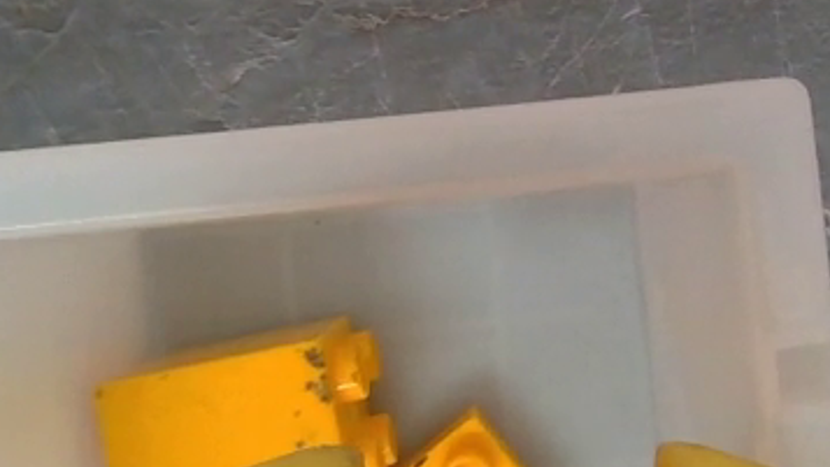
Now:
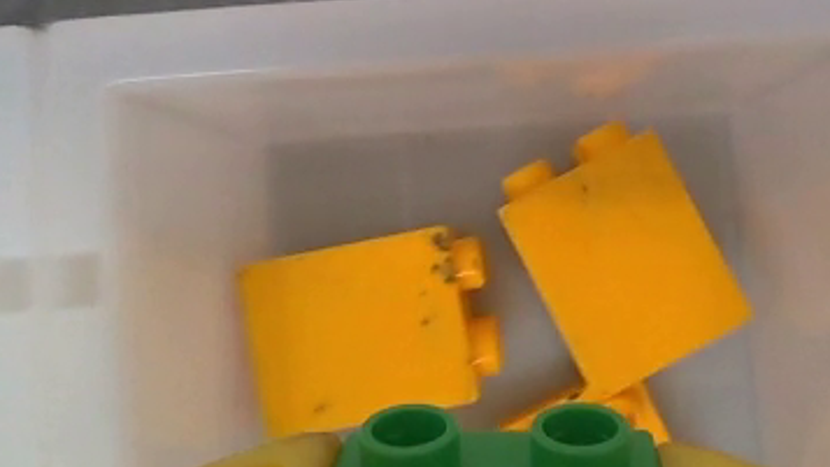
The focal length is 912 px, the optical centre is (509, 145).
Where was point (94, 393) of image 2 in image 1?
out of view
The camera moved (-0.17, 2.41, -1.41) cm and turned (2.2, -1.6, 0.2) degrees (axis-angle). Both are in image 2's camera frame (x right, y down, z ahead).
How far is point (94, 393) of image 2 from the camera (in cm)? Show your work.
Match in image 1: out of view, so can't triangulate
Depth by eye ≈ 11.6 cm
